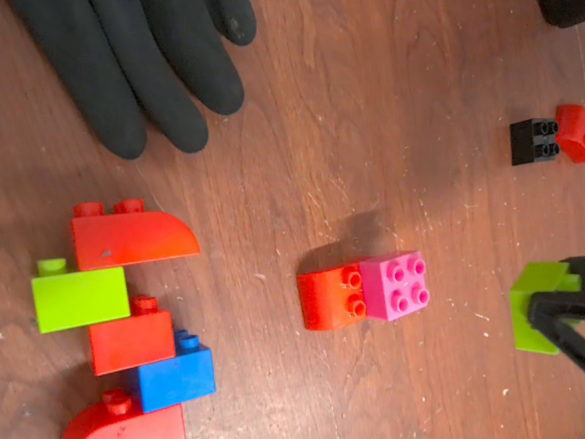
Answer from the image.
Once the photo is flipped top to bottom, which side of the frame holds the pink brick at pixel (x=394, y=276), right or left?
right
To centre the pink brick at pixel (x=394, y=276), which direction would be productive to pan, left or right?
right
